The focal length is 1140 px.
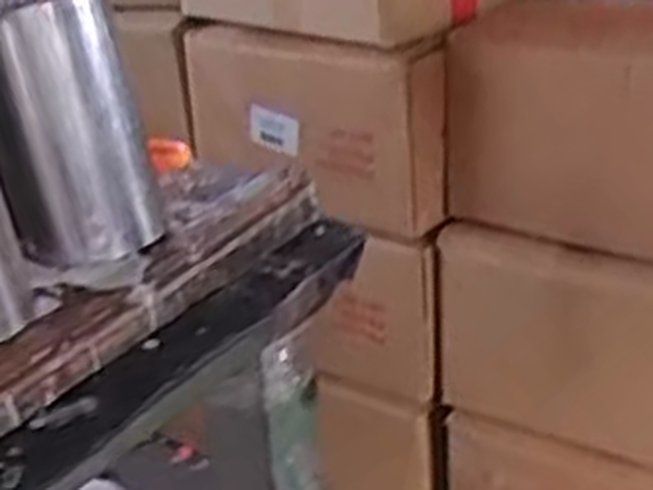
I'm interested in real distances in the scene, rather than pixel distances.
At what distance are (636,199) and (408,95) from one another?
26.8 centimetres

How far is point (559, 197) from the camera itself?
4.067 feet

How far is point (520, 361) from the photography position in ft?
4.26

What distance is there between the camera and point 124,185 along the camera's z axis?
54.3cm

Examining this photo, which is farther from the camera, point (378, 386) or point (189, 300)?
point (378, 386)

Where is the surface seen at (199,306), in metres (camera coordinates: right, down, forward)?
(-0.062, 0.030, 0.557)

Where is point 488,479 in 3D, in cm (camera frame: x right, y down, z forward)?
(19.3, 28.0, 138.1)

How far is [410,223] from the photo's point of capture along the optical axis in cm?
132.0

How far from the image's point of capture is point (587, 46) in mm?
1202

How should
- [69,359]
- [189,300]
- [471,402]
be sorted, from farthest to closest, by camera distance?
[471,402] > [189,300] > [69,359]

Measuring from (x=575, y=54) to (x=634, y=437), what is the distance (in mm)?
422

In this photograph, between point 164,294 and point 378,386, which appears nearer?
point 164,294

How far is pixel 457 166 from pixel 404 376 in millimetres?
271

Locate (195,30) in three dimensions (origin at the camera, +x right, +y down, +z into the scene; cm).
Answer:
(-17.2, -28.3, 149.9)

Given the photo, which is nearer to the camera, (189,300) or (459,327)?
(189,300)

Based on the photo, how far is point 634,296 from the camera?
1262 millimetres

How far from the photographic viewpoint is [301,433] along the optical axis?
0.66 metres

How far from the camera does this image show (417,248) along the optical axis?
4.363 feet

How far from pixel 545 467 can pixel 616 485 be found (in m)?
0.08

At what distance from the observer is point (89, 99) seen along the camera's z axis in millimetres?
520

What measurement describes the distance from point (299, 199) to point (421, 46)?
0.71m

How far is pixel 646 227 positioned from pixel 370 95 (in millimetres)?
330

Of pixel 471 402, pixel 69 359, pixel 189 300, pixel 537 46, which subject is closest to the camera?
pixel 69 359
